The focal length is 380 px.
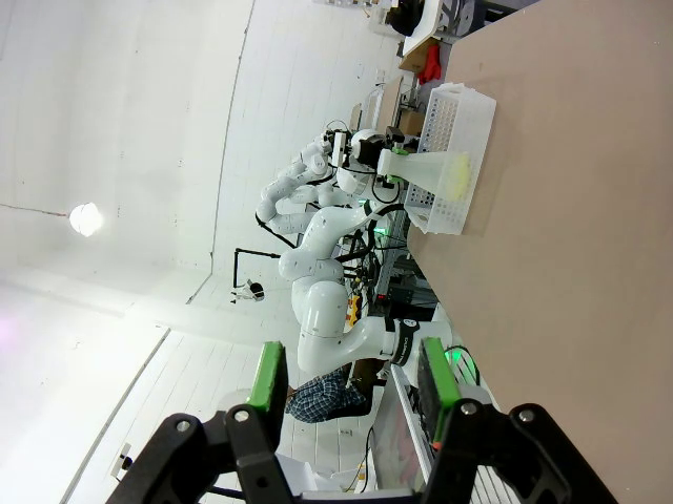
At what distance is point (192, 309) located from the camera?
409.2 cm

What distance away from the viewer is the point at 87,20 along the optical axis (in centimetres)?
336.4

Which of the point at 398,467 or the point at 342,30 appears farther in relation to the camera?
the point at 342,30

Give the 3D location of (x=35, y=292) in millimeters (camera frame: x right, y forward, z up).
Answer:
(-3676, 3587, -412)

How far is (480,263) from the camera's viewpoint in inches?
24.19

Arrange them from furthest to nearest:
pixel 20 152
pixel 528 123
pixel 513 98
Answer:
pixel 20 152 > pixel 513 98 > pixel 528 123

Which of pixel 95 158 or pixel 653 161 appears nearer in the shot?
pixel 653 161

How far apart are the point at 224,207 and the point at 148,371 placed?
2.189 metres

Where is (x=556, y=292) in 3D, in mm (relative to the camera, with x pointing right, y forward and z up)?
(257, 397, -40)

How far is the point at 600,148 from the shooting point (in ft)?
1.117

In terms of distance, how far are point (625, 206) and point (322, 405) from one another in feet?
7.920

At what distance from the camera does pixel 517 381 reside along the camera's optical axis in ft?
1.443

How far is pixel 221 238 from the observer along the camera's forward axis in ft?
15.253

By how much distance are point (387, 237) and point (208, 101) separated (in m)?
3.102

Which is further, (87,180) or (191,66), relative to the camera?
(87,180)

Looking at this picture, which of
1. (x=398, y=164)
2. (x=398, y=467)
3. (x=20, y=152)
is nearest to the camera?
(x=398, y=164)

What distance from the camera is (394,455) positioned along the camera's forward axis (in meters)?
1.056

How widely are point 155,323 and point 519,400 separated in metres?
3.969

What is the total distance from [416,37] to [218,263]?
13.250 ft

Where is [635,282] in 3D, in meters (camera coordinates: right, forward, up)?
(0.275, 0.276, -0.023)

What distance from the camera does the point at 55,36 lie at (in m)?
3.336

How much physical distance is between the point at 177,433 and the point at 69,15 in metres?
5.634

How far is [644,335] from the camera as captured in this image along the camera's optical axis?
254 millimetres
